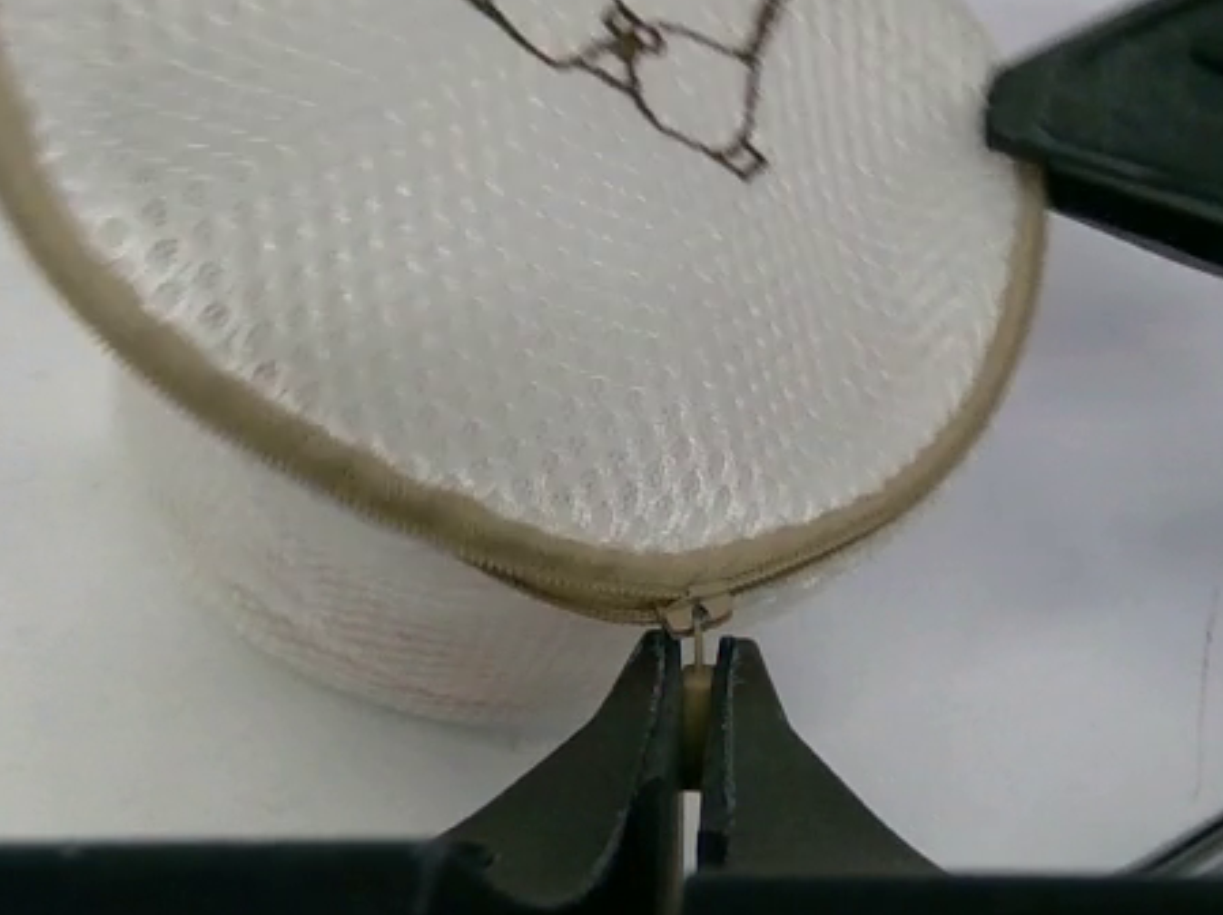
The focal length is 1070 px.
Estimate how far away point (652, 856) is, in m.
0.08
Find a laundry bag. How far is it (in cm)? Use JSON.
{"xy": [546, 243], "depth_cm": 14.2}
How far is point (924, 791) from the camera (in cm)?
36.0
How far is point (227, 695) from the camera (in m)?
0.26
